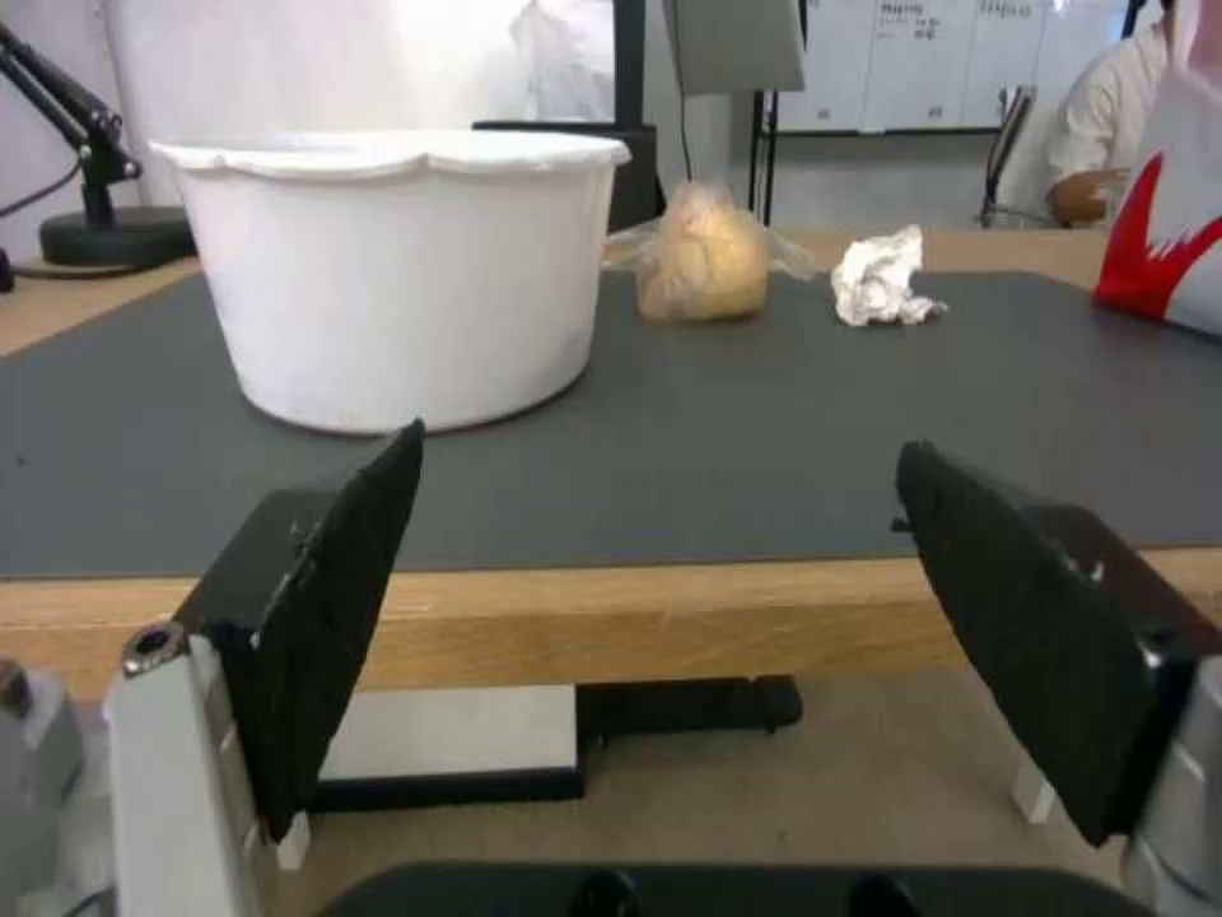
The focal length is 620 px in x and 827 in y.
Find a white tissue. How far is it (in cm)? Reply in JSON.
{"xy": [872, 275], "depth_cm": 44.5}
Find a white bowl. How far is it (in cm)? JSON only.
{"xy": [405, 275], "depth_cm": 25.5}
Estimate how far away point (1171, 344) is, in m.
0.411
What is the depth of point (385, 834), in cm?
107.1
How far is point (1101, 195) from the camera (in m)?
1.686
